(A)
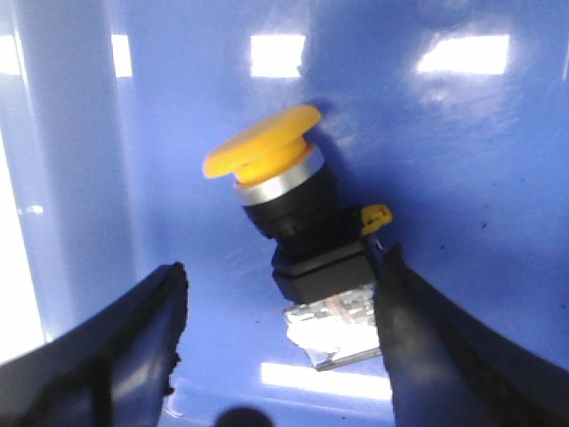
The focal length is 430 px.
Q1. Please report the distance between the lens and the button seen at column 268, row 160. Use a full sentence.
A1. As far as I can tell, the button seen at column 268, row 160 is 121mm from the camera.

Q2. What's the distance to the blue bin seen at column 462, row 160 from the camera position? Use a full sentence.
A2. From the lens, the blue bin seen at column 462, row 160 is about 142mm away.

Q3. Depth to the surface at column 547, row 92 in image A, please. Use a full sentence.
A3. Looking through the camera, the surface at column 547, row 92 in image A is about 131mm away.

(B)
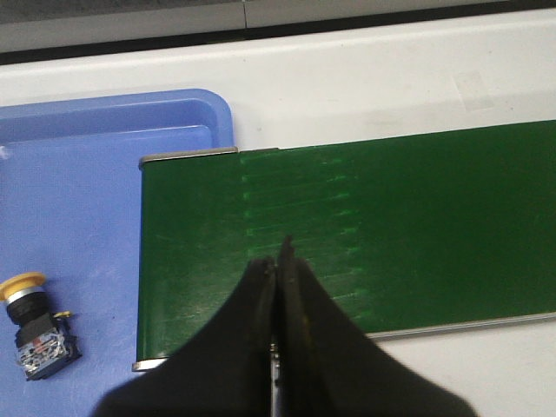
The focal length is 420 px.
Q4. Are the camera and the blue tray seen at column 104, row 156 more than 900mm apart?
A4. nope

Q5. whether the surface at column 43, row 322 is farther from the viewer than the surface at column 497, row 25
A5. nope

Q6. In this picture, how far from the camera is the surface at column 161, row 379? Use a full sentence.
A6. In camera coordinates, the surface at column 161, row 379 has a depth of 63mm.

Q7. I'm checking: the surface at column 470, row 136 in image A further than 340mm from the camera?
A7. nope

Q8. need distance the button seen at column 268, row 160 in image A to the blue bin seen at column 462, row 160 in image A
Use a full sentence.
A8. Measured point to point, the button seen at column 268, row 160 in image A and the blue bin seen at column 462, row 160 in image A are 66mm apart.

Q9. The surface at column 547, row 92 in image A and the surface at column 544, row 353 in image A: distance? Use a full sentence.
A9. The segment joining the surface at column 547, row 92 in image A and the surface at column 544, row 353 in image A has a length of 91mm.

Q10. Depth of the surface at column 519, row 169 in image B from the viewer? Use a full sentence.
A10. Looking through the camera, the surface at column 519, row 169 in image B is about 331mm away.

